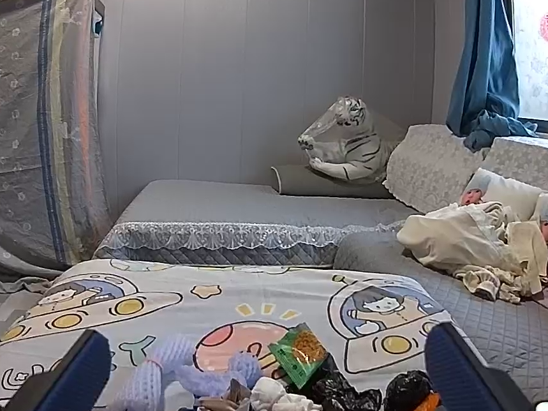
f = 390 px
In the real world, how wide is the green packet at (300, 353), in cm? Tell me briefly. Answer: Just about 5.7 cm.
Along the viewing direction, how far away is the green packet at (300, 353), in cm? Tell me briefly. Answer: Approximately 46.6 cm.
